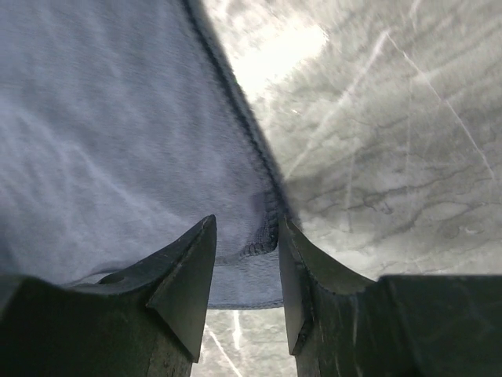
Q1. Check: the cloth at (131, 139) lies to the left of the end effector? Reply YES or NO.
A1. YES.

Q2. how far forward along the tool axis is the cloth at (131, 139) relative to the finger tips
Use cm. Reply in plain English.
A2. The along-axis distance from the fingertips to the cloth at (131, 139) works out to 6.0 cm.

